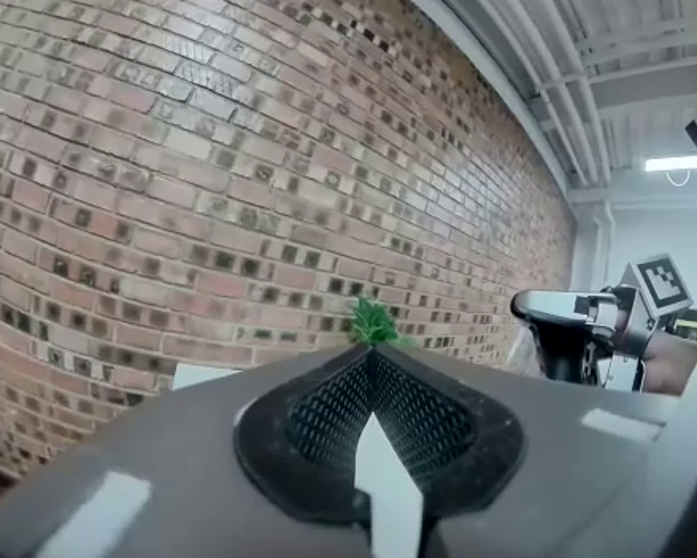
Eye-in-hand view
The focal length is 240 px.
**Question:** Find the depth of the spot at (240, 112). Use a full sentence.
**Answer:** The camera sees the spot at (240, 112) at a depth of 19.6 in.

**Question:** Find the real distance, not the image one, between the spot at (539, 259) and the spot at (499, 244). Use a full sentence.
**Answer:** The segment joining the spot at (539, 259) and the spot at (499, 244) has a length of 31.4 in.

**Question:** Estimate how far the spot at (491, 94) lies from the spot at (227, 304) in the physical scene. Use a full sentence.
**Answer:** A straight line from the spot at (227, 304) to the spot at (491, 94) would be 66.7 in long.

